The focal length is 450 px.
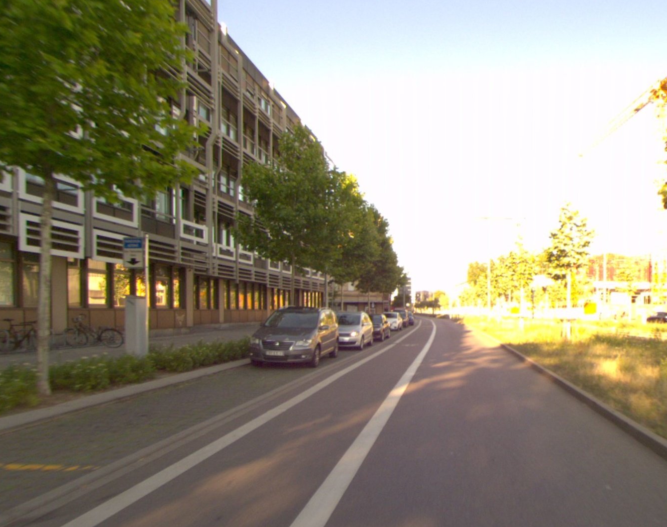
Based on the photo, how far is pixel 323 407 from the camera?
26.5 ft

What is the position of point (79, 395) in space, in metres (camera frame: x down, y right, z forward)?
(2.33, -4.14, 8.90)

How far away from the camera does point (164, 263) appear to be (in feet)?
78.8

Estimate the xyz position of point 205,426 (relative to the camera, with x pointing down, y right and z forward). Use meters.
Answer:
(2.45, -1.81, 7.23)

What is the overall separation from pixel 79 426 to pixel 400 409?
468 cm

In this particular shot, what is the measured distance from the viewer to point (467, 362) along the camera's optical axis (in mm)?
13110

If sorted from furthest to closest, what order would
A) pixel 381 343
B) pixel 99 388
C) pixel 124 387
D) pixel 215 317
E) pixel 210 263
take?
pixel 215 317 > pixel 210 263 > pixel 381 343 > pixel 124 387 > pixel 99 388

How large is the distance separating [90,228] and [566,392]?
55.3ft

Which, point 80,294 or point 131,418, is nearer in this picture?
point 131,418

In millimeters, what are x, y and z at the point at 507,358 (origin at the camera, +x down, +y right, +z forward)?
(3076, 5706, 13795)

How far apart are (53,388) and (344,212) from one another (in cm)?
1228

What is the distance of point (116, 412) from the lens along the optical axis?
832cm

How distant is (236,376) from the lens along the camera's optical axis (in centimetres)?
1203

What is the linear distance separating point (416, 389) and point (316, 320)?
5.03m

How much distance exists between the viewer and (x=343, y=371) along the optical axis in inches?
509

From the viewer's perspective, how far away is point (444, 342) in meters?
22.7

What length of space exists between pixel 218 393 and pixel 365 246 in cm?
1974

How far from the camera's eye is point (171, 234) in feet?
80.7

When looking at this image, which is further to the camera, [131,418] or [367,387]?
[367,387]

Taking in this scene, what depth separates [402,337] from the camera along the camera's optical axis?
28073 millimetres

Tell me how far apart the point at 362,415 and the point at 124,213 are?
17.5 metres

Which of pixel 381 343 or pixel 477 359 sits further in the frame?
pixel 381 343

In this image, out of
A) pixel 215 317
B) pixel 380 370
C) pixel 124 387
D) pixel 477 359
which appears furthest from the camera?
pixel 215 317
